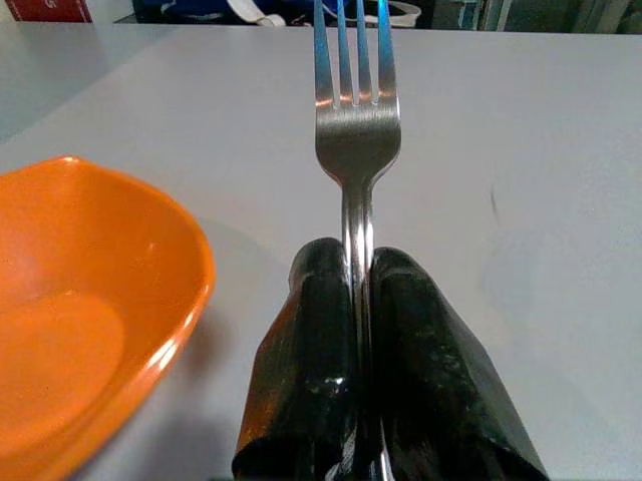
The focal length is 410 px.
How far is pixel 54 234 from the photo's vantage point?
0.650 feet

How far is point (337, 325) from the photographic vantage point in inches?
2.57

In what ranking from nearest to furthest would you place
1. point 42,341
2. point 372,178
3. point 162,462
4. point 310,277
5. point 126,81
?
1. point 310,277
2. point 372,178
3. point 162,462
4. point 42,341
5. point 126,81

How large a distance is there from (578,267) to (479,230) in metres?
0.050

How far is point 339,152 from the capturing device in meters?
0.112

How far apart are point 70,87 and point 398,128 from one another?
43.3 centimetres

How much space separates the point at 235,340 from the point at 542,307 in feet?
0.457

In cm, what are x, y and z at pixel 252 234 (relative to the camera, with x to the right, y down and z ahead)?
(-3.9, 0.1, 22.7)

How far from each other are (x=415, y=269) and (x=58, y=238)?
188mm

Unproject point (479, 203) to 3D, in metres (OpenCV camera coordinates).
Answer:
(0.096, -0.018, 0.247)

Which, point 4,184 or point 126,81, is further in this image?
point 126,81

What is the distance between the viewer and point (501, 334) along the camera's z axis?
0.574 ft

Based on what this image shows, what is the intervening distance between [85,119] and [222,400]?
0.311 metres

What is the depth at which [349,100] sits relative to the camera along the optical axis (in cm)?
11.8

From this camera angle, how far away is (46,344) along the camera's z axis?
18.2cm

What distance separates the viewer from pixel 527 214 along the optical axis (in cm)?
23.7

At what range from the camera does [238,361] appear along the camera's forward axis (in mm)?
167

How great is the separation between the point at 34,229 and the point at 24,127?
8.36 inches

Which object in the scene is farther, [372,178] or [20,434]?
[20,434]

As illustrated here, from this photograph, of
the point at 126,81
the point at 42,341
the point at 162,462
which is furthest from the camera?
the point at 126,81

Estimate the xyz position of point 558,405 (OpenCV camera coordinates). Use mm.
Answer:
(88, 64, 150)

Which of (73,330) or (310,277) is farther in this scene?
(73,330)

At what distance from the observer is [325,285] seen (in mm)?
75
